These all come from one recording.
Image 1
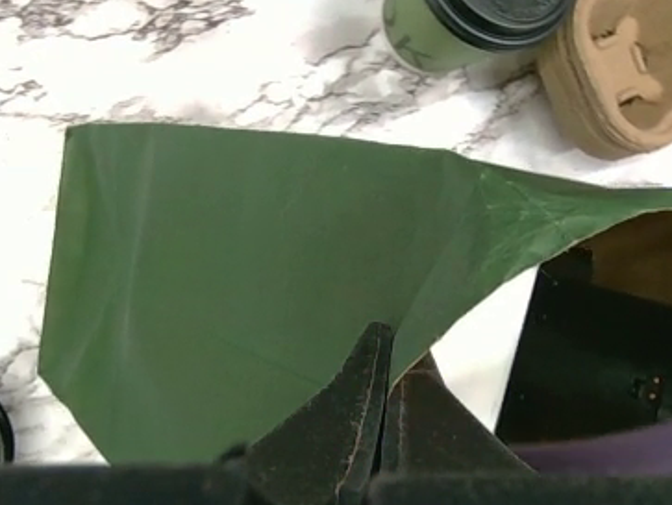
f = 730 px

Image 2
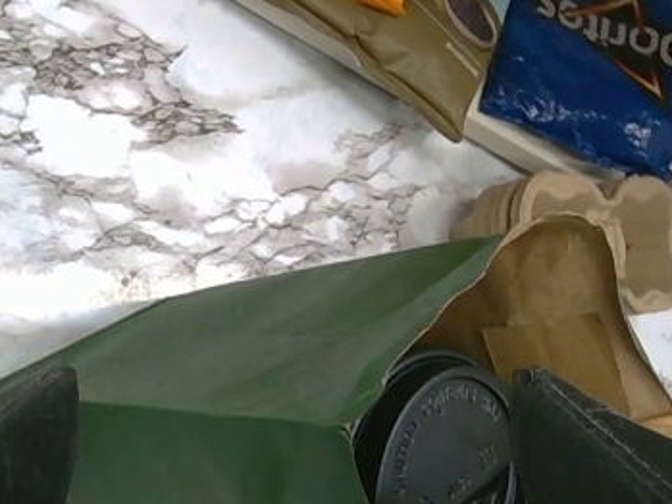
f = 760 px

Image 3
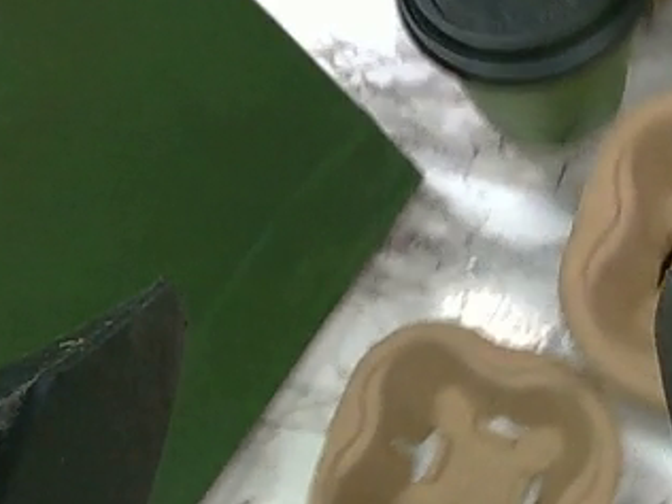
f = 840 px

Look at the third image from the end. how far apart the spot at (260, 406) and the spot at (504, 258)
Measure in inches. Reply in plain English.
3.3 in or so.
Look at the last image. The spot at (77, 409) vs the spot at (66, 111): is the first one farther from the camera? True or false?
false
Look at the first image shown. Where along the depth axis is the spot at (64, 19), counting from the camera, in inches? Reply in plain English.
The depth is 16.1 in.
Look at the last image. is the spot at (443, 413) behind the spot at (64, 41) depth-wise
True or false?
true
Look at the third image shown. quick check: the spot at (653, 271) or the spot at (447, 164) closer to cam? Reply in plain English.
The spot at (653, 271) is closer.
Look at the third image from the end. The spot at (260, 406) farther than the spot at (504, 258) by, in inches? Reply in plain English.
Something like 2.2 in.
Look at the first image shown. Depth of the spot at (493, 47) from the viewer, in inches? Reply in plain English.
Maybe 14.0 in.
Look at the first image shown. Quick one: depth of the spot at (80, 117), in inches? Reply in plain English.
It's about 16.1 in away.
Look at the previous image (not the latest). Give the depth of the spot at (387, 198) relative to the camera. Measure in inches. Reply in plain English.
Around 20.9 in.
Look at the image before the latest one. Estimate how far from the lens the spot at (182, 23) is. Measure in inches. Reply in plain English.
17.6 in, roughly.
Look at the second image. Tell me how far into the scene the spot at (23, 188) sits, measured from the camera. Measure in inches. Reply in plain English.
It's 14.8 in away.
